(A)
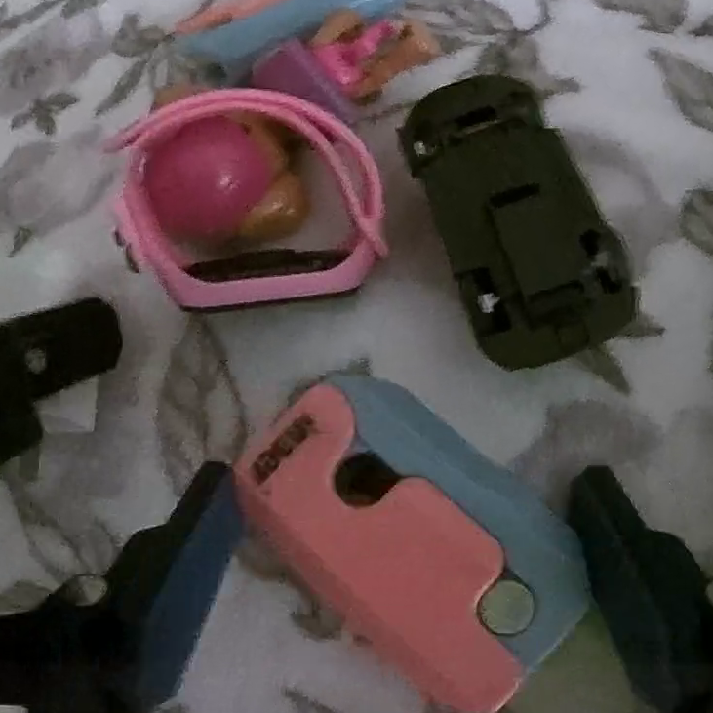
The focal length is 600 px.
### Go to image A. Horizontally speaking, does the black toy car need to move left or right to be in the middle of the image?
Left.

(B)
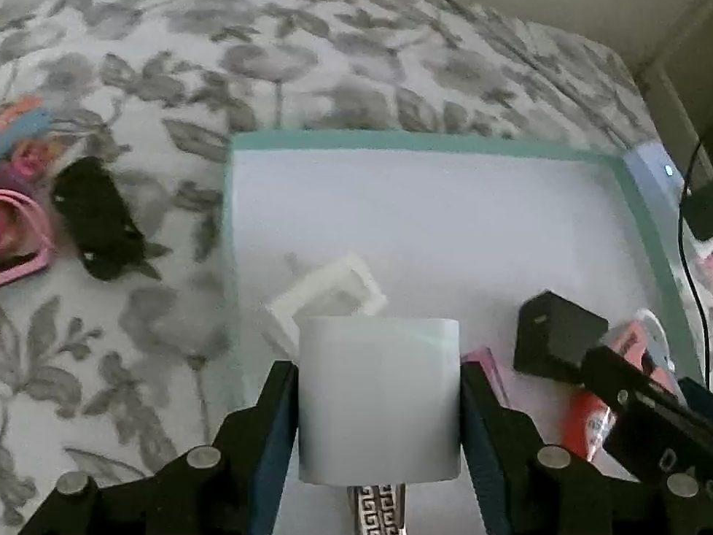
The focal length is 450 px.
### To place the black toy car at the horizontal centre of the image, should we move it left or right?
Right.

